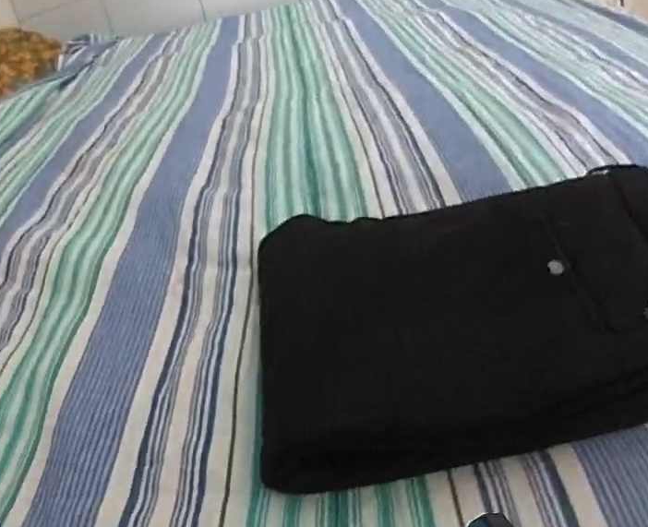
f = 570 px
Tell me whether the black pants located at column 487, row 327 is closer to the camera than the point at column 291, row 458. no
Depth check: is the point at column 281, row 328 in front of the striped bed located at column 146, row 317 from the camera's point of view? yes
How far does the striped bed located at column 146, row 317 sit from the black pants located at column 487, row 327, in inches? 10.5 in
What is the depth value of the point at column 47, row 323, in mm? 450 mm
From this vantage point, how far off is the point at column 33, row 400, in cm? 37.1 cm
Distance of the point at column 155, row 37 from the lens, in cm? 151.9 cm
